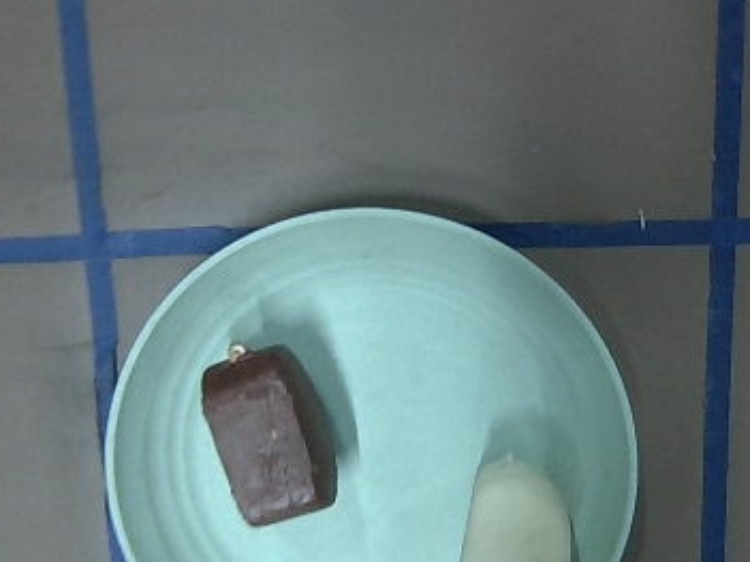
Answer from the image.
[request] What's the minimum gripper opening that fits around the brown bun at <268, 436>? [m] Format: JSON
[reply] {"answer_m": 0.041}
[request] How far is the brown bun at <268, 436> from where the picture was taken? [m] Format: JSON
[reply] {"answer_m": 0.348}
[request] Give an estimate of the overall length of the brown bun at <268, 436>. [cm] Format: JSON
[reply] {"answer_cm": 6.4}
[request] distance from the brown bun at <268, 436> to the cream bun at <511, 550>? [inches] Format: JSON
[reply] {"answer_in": 3.8}
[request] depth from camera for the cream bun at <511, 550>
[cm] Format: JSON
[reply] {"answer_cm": 36.3}
